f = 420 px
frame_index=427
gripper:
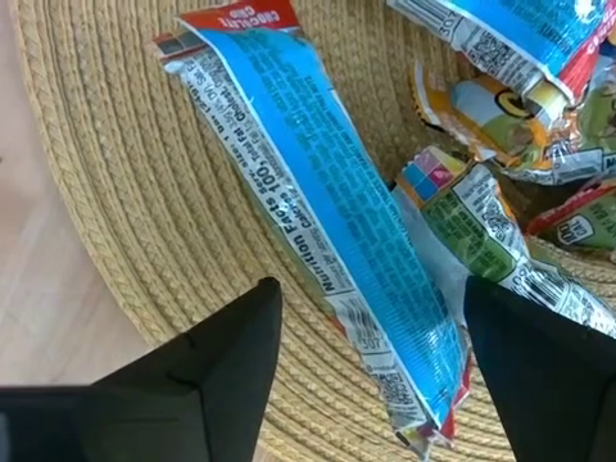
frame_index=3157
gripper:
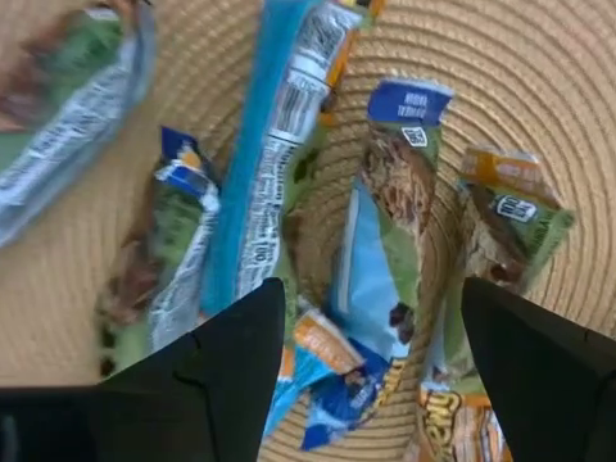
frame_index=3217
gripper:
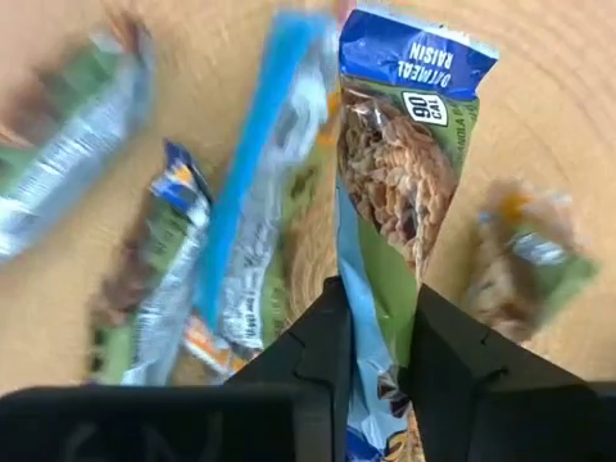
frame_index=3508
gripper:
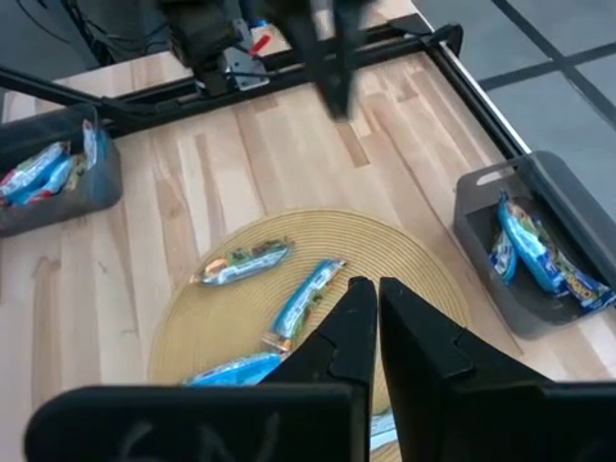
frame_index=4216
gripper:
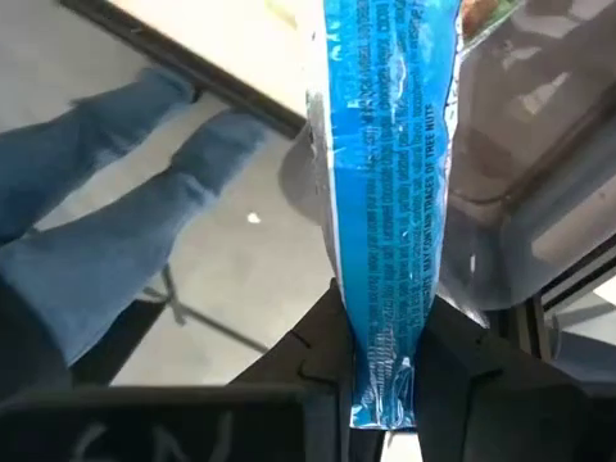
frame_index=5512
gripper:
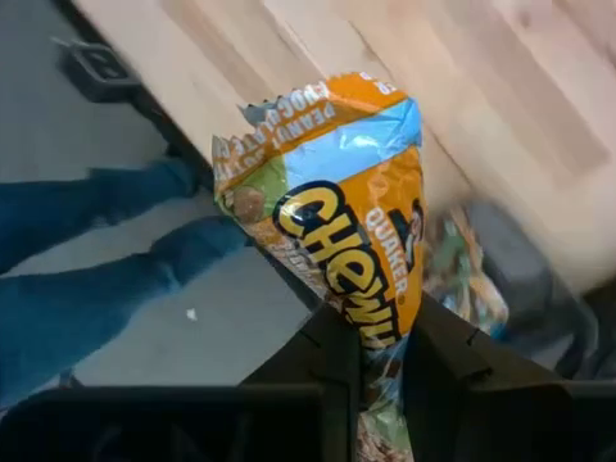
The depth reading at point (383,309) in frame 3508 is 9 cm.
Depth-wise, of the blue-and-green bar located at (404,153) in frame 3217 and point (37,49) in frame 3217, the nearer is the blue-and-green bar located at (404,153) in frame 3217.
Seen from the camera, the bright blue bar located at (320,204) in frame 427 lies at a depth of 9 cm.
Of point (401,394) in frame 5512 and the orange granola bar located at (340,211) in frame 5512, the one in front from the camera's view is the orange granola bar located at (340,211) in frame 5512.
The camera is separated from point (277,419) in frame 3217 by 4 cm.
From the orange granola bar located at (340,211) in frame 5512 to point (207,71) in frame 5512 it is 37 cm.
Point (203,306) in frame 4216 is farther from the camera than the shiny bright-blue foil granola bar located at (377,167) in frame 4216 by 171 cm.
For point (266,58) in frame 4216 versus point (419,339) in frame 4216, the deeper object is point (266,58) in frame 4216.
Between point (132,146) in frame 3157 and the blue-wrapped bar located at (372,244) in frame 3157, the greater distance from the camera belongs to point (132,146) in frame 3157.
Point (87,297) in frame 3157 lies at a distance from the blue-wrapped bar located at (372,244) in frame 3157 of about 11 cm.
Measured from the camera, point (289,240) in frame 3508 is 55 cm away.
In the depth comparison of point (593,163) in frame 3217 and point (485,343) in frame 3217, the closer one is point (485,343) in frame 3217.
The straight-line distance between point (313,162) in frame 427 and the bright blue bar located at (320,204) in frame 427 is 1 cm.
